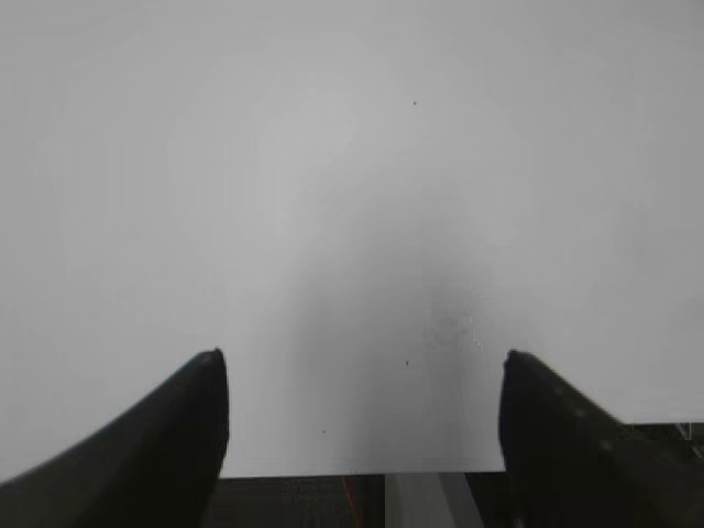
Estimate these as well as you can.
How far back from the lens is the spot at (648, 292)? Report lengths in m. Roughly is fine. That's 0.28 metres.
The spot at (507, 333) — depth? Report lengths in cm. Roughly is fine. The depth is 29 centimetres.
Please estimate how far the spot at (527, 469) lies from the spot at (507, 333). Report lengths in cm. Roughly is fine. About 19 centimetres apart.
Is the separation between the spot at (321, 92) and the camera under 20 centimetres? No.
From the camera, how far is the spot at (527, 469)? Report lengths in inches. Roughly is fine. About 4 inches.
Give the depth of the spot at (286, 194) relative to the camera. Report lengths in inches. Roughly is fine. Roughly 12 inches from the viewpoint.
